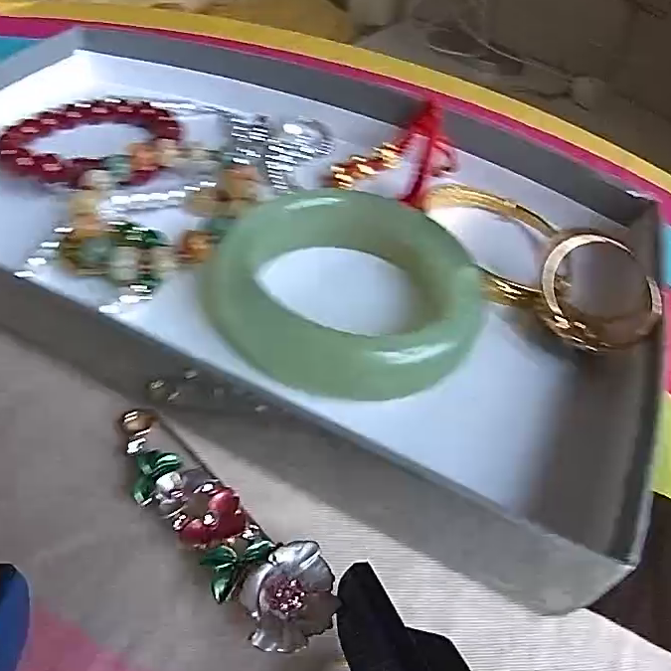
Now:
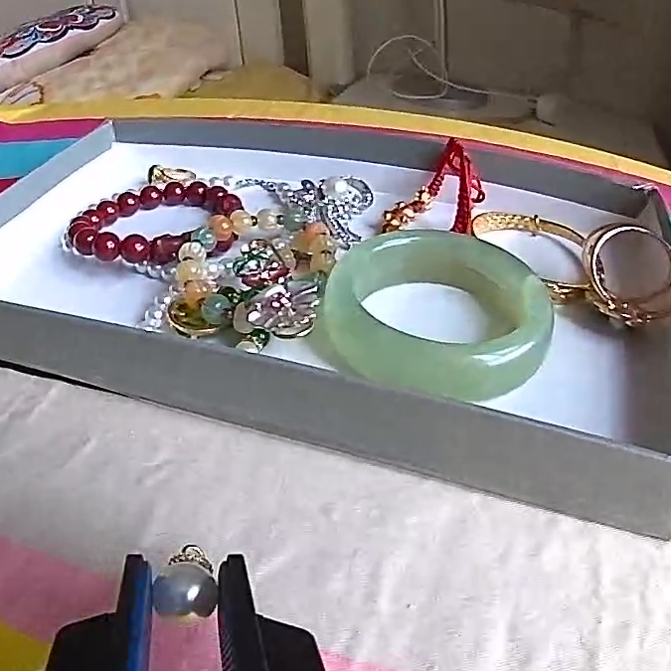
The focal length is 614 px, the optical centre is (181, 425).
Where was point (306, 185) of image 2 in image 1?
[261, 122]
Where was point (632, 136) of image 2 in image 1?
[666, 142]
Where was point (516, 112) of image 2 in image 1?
[550, 89]
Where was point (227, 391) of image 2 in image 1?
[77, 342]
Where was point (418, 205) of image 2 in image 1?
[378, 162]
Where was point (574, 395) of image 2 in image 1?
[486, 417]
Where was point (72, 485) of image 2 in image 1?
out of view
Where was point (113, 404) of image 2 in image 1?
out of view
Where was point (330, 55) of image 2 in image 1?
out of view
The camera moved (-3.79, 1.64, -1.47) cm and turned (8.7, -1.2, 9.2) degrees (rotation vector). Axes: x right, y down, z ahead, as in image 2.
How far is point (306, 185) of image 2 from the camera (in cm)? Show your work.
In image 1: (261, 122)
Lens distortion: too large to triangulate
Depth by eye ≈ 26.6 cm
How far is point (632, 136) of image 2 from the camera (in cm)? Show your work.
In image 1: (666, 142)
Lens distortion: too large to triangulate
Depth by eye ≈ 64.6 cm
